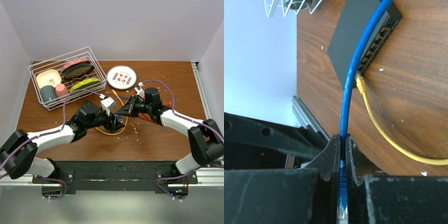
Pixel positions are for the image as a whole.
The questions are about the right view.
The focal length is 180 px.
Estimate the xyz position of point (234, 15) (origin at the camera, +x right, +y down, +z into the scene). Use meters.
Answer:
(-0.304, -0.290, 0.565)

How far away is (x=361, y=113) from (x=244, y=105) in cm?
53.1

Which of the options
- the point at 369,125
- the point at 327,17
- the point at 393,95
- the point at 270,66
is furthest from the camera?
the point at 270,66

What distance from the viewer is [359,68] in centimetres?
30.7

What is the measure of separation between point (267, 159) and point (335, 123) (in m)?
0.28

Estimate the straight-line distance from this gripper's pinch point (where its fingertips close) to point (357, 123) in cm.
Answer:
22.0

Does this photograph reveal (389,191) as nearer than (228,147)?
Yes

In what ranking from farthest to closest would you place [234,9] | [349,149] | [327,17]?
[234,9] > [327,17] > [349,149]

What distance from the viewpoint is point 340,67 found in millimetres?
344

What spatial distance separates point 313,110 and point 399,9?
40.4 centimetres

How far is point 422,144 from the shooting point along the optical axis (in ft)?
0.76

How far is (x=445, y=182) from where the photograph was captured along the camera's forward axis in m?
0.03

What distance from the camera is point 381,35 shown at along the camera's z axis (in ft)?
0.83

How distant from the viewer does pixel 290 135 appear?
19.6 cm

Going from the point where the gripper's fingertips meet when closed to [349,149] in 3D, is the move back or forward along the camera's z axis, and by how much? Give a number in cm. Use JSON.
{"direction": "back", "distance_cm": 4.4}

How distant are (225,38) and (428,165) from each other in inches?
25.69

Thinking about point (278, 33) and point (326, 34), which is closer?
point (326, 34)

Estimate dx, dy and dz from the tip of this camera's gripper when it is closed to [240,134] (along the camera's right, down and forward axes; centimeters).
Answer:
(-8.7, -0.1, 0.9)

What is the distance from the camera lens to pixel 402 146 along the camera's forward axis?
0.26 meters

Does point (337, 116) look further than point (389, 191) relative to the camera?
Yes

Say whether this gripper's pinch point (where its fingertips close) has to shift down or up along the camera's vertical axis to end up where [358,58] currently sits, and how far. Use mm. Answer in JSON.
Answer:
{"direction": "up", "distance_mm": 58}

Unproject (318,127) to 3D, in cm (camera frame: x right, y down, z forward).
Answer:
(-5.1, 4.8, 56.4)

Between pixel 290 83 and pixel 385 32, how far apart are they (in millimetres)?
547

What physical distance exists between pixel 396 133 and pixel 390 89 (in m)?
0.07

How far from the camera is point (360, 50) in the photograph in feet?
0.41

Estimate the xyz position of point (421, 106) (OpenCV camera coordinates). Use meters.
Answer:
(0.108, -0.007, 0.226)

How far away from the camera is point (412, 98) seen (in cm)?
23.7
